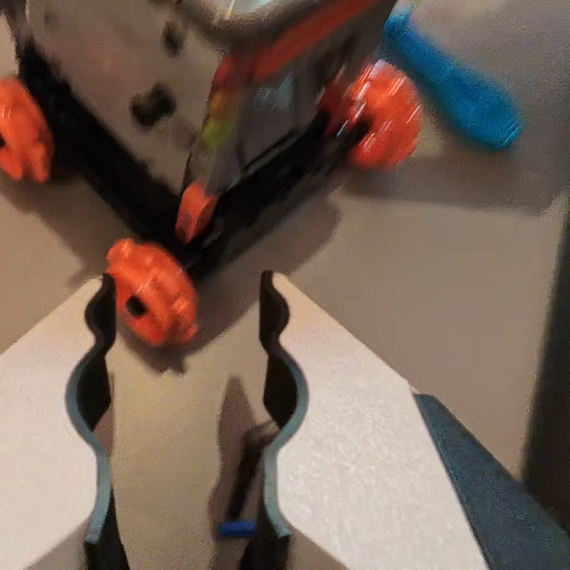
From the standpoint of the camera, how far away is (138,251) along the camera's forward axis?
16.3cm

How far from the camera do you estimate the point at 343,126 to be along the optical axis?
8.17 inches

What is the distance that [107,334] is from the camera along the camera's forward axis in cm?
11.8

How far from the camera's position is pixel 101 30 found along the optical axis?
0.136 metres
